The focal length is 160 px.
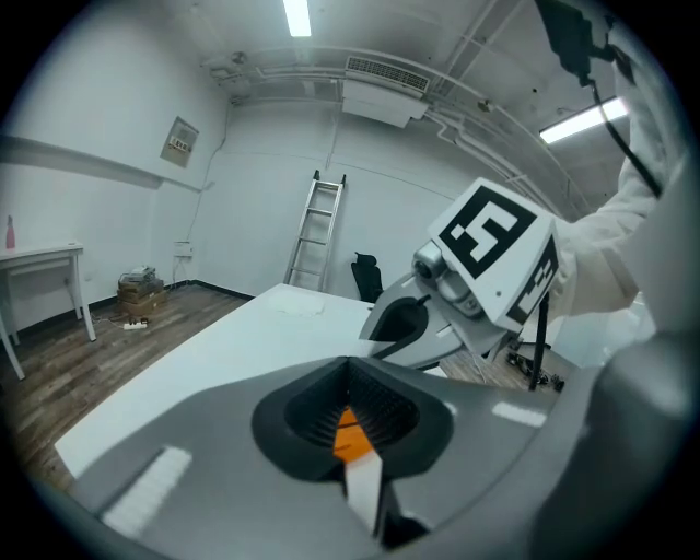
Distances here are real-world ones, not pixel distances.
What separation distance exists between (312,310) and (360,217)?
1590 millimetres

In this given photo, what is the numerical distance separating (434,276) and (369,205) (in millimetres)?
1938

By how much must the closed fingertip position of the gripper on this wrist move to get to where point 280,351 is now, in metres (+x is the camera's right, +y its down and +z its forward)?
(-0.145, 0.103, 0.218)

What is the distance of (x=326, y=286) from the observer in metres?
1.99

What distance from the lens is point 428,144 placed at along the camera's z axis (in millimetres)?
1684

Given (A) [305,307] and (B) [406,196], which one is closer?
(A) [305,307]

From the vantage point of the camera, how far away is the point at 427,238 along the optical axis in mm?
1916

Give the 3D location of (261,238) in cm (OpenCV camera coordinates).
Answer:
(-98.4, -49.4, 184.0)

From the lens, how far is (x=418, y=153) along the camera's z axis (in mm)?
1712

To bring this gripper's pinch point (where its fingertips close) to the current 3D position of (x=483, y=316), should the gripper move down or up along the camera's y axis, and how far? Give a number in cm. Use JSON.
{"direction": "up", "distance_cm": 2.8}

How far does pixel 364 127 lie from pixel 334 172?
0.77m

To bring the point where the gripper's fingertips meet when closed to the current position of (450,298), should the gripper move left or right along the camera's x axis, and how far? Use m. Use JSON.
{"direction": "right", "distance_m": 0.068}

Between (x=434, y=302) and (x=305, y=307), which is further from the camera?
(x=305, y=307)

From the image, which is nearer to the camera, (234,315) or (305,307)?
(234,315)

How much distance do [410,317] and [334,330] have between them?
335 mm

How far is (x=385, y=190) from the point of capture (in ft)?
5.92

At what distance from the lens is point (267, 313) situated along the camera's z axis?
462mm

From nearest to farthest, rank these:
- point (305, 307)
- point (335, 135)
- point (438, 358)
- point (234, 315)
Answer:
1. point (438, 358)
2. point (234, 315)
3. point (305, 307)
4. point (335, 135)

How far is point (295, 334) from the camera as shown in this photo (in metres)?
0.40

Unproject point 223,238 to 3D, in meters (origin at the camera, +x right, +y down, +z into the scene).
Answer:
(-1.538, -0.526, 1.812)

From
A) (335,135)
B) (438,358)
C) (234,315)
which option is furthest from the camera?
(335,135)

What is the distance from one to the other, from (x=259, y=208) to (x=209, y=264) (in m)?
1.04

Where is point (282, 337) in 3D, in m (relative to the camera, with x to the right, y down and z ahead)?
(-0.149, 0.141, 0.378)

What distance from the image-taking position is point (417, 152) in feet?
5.61

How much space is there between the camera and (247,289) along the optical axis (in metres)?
1.96

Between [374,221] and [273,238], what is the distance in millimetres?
1212

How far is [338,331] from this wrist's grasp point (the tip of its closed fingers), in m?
0.36
